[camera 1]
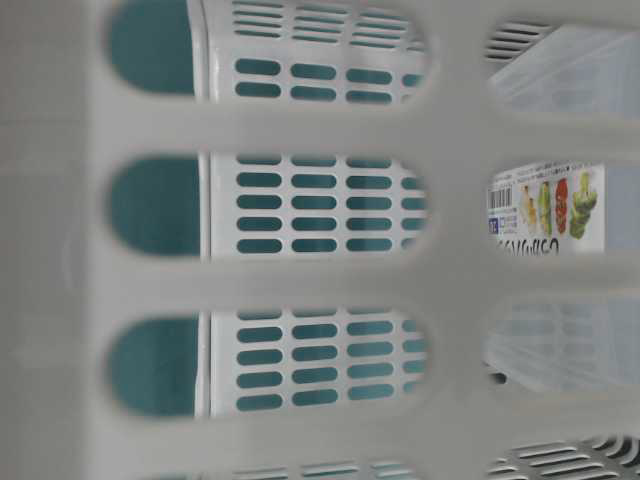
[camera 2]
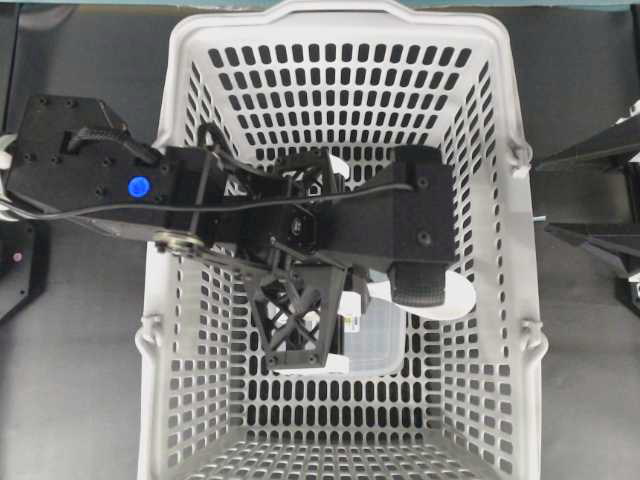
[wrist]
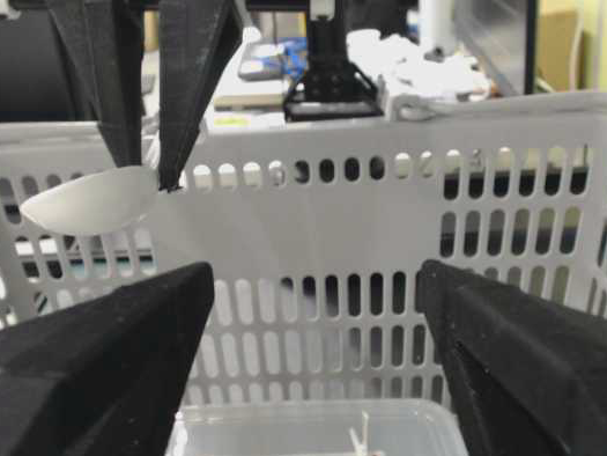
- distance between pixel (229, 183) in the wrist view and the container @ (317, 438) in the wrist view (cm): 15.4
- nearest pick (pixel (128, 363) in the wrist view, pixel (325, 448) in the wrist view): pixel (128, 363) in the wrist view
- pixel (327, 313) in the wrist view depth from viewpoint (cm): 38.2
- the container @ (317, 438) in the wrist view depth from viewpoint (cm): 41.6
